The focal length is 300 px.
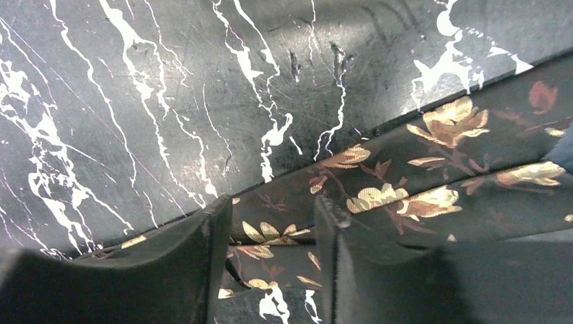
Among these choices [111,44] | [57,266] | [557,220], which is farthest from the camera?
[111,44]

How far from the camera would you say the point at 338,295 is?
0.116 metres

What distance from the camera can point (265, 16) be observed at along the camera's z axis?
140mm

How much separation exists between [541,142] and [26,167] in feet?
1.053

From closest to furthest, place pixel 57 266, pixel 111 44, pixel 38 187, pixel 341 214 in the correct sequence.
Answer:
1. pixel 57 266
2. pixel 341 214
3. pixel 111 44
4. pixel 38 187

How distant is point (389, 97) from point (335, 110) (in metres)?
0.026

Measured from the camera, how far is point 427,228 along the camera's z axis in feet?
0.507

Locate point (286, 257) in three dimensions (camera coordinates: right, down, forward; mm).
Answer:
(0, 58, 178)

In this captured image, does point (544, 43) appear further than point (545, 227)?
No

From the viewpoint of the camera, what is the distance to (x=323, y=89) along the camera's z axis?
146 mm

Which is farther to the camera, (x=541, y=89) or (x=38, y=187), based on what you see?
(x=38, y=187)

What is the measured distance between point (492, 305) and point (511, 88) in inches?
4.85

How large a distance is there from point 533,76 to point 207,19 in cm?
14.7

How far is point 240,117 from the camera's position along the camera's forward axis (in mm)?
162

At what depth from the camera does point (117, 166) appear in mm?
198

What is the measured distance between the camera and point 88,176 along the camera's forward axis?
20.8 cm

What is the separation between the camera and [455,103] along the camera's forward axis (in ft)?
0.434

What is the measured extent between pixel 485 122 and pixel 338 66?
71 millimetres

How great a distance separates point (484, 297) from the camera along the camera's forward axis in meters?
0.037

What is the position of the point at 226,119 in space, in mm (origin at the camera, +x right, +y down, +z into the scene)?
(-33, -24, 165)

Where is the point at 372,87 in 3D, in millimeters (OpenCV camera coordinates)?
(40, -35, 140)

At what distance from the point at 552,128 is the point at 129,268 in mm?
165

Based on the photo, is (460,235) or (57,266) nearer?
(57,266)
